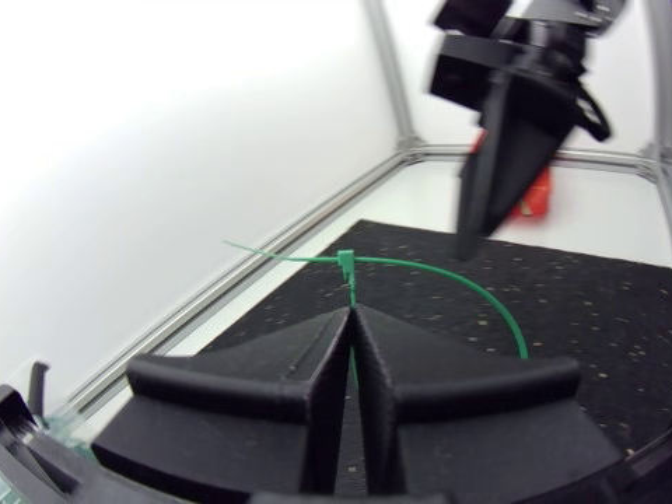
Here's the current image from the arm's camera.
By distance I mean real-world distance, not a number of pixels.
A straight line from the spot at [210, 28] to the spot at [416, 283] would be 0.576 meters long.
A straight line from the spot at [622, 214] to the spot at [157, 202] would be 0.812 meters long.
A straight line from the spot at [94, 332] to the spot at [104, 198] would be 0.231 meters long.
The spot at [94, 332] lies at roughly 0.422 meters from the camera.
